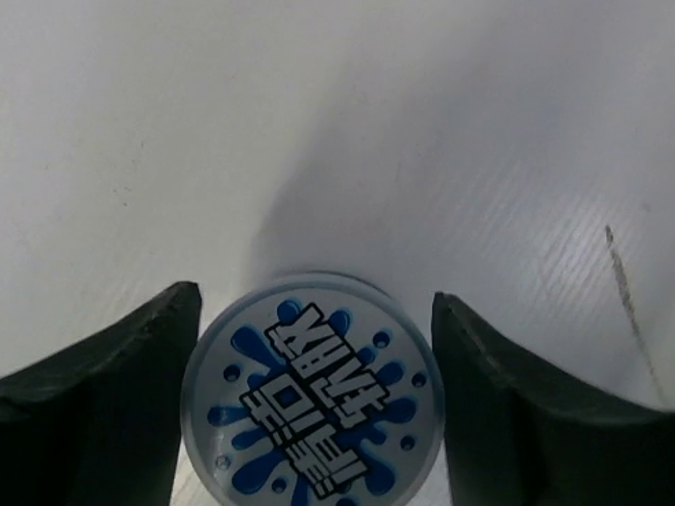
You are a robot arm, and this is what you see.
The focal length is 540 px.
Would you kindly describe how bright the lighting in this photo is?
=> rather dim
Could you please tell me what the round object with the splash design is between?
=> the two gripper fingers
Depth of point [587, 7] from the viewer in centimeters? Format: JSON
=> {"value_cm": 19.5}
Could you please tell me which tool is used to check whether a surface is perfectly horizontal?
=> a spirit level
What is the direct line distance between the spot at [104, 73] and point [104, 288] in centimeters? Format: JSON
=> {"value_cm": 8.0}
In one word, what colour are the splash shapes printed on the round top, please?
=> blue
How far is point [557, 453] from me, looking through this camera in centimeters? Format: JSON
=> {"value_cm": 6.2}
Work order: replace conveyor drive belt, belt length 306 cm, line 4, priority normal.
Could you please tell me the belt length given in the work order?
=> 306 cm
